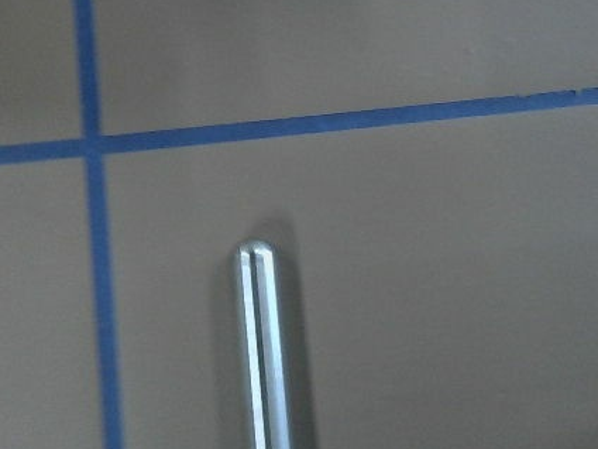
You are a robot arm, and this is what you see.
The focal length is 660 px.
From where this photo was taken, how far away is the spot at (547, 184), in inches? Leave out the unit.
14.2

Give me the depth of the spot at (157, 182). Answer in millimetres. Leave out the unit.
351

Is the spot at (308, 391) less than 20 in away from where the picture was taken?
yes

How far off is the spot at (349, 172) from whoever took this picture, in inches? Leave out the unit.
14.0

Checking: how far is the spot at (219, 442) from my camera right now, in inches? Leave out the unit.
13.9

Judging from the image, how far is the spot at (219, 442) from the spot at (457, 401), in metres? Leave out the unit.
0.129

